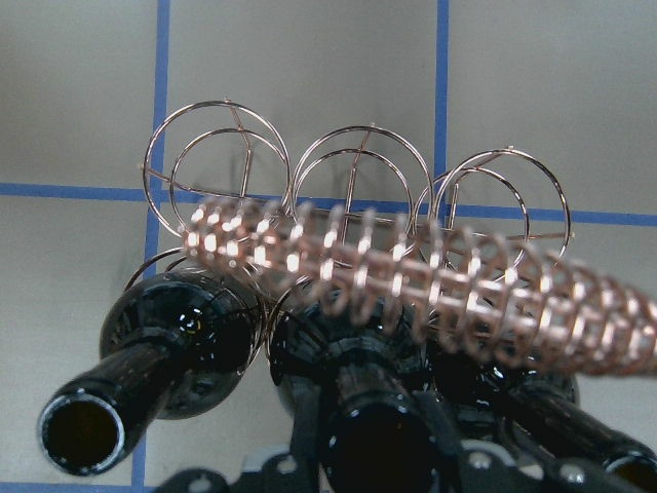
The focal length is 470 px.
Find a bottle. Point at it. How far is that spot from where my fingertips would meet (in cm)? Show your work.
Where the fingertips would meet: pixel (366, 421), depth ≈ 16.0 cm
Bottle: pixel (181, 333), depth ≈ 20.3 cm
Ahead = object depth - fingertip depth = 20.3 - 16.0 = 4.3 cm
Right of the fingertips ≈ -7.7 cm
Down from the fingertips ≈ -2.1 cm
Total distance = sqrt(ahead^2 + right^2 + down^2) = sqrt(4.3^2 + (-7.7)^2 + (-2.1)^2) = 9.1 cm
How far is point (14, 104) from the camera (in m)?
0.385
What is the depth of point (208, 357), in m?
0.211
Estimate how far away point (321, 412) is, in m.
0.136
